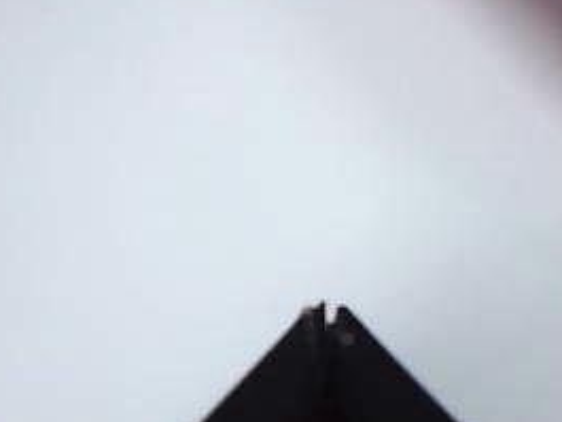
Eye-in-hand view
| range pixel 9,141 to pixel 251,355 (mm) | 142 |
| 3D dist pixel 111,24 to pixel 490,170 (mm) | 177 |
| distance pixel 414,138 to pixel 459,219 (mm) | 37 |
| farther from camera (pixel 490,170 vs pixel 321,414) | pixel 490,170 |
| farther target (pixel 251,355, pixel 111,24) | pixel 111,24 |
